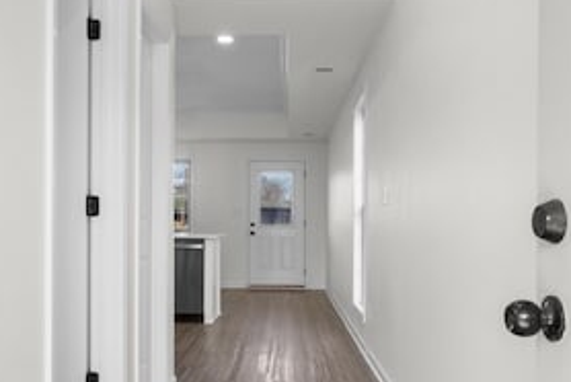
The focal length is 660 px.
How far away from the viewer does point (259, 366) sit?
446cm

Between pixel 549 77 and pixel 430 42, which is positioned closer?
pixel 549 77

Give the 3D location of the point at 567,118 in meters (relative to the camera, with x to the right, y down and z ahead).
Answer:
(0.38, -0.10, 0.91)

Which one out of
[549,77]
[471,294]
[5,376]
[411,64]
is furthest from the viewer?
[411,64]

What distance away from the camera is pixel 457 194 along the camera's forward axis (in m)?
2.35

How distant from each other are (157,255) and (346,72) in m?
2.78

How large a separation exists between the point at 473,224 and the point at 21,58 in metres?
1.42

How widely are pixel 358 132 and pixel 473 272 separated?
13.0 ft

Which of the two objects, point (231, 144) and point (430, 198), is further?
point (231, 144)

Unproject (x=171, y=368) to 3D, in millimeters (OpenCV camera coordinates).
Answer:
(-649, 1007, 3676)

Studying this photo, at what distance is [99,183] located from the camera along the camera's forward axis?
8.56 ft

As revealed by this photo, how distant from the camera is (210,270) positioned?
6.63 m

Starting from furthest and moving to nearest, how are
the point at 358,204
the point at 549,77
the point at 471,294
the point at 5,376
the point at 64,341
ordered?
the point at 358,204 → the point at 64,341 → the point at 471,294 → the point at 5,376 → the point at 549,77

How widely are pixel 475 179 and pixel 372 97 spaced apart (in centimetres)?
263

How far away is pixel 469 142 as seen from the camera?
220cm

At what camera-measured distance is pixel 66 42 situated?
8.67 ft

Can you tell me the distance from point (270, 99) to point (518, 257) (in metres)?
7.29

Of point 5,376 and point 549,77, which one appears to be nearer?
point 549,77

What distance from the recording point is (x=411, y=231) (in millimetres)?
3196

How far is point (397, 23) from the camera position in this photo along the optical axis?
3681mm

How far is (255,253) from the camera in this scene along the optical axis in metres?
10.2

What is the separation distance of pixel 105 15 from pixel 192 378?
236 cm

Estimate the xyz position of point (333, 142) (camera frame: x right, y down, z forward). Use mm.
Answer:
(608, -614, 8597)
